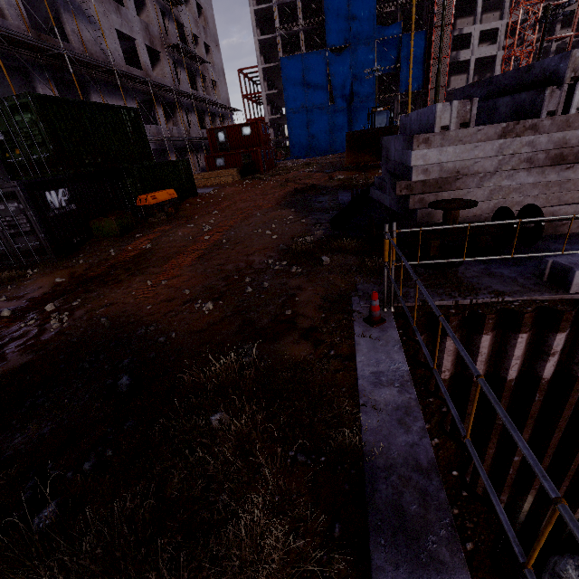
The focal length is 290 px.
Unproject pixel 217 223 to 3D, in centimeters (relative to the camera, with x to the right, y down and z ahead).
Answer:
(-295, -272, 1186)

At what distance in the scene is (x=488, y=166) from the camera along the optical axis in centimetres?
608

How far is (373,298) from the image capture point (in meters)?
4.18

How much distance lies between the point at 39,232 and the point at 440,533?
1227cm

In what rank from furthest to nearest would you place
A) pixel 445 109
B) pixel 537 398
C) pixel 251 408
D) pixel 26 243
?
pixel 26 243 → pixel 445 109 → pixel 537 398 → pixel 251 408

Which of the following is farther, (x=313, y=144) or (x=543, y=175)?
(x=313, y=144)

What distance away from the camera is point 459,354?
4.73m

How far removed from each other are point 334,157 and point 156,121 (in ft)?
81.1

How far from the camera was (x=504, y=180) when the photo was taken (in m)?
6.14

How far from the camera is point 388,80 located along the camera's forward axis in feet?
178

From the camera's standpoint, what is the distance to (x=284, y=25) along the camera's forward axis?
5234 cm

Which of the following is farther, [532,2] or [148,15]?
[532,2]

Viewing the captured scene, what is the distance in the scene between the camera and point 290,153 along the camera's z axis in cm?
5644

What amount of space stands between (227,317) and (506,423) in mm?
4268

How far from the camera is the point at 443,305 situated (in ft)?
15.2

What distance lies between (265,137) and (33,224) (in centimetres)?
2870

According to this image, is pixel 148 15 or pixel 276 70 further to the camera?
pixel 276 70

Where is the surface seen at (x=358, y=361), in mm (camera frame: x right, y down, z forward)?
(875, 910, 3662)

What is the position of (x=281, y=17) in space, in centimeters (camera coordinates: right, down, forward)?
(-138, -4871, 5188)

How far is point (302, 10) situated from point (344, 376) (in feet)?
227

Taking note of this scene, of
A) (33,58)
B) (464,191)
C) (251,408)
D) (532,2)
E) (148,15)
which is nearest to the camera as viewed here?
(251,408)

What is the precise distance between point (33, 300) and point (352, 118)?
5795cm

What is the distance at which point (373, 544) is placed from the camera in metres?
2.02
